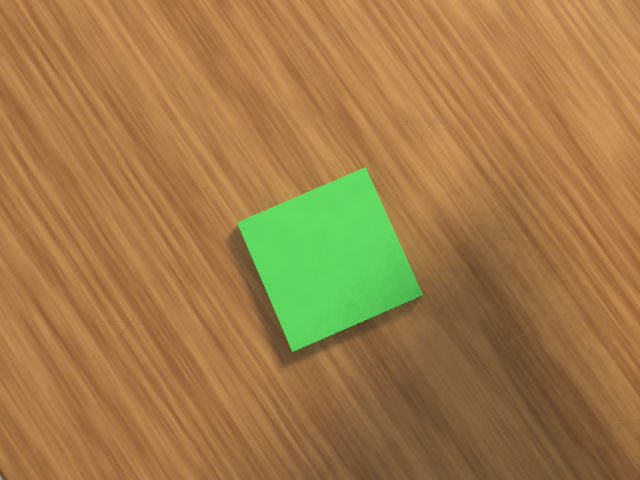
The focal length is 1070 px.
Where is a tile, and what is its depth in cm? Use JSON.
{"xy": [329, 259], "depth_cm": 46.5}
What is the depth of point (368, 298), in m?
0.462
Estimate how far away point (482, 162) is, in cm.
47.5
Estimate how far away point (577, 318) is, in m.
0.464
